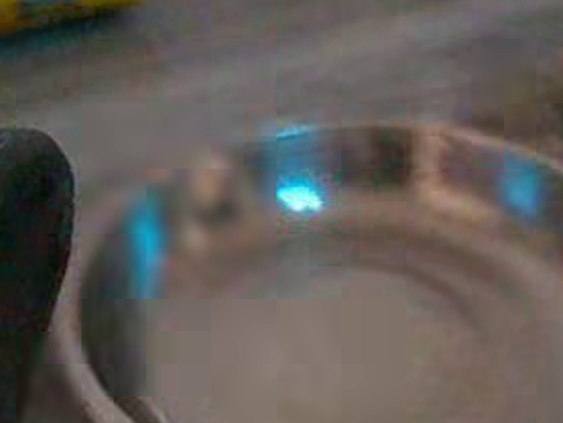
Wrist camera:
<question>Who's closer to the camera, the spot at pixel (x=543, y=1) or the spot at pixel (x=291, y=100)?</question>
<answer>The spot at pixel (x=291, y=100).</answer>
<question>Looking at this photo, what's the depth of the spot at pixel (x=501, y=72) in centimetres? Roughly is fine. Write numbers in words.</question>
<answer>Thirty-eight centimetres.</answer>
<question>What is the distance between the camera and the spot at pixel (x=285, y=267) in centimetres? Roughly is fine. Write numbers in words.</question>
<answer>Twenty-five centimetres.</answer>
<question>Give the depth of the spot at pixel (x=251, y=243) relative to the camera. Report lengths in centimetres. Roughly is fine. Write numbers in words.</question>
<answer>Twenty-six centimetres.</answer>
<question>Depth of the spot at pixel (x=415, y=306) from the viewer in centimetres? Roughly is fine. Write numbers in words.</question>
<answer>Twenty-four centimetres.</answer>
